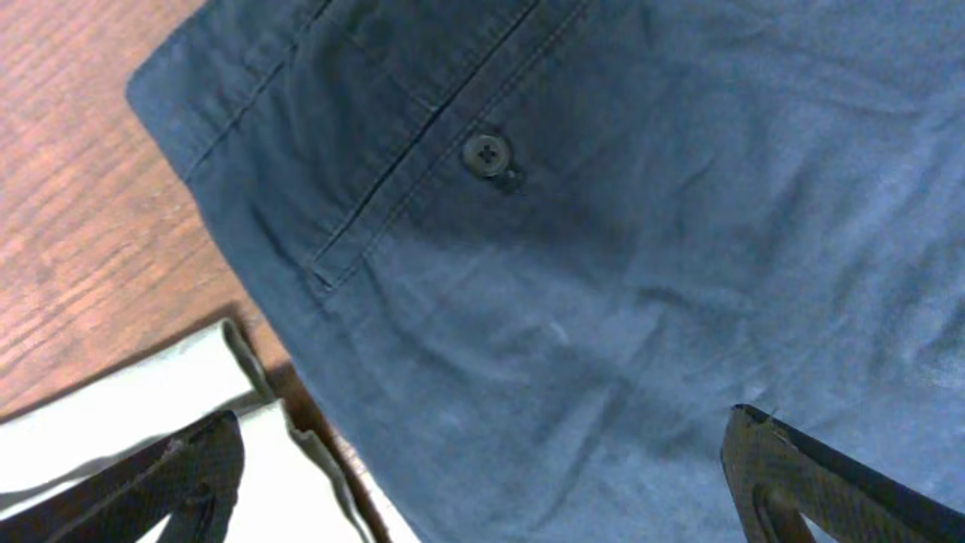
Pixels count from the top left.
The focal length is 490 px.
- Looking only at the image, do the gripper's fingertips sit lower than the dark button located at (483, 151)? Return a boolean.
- true
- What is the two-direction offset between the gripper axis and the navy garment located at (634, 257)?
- right 5.1 centimeters, up 0.8 centimeters
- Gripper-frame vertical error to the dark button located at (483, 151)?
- up 3.9 centimeters
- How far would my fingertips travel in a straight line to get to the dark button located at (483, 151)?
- around 10.2 centimeters
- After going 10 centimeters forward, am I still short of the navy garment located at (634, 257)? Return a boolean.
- false
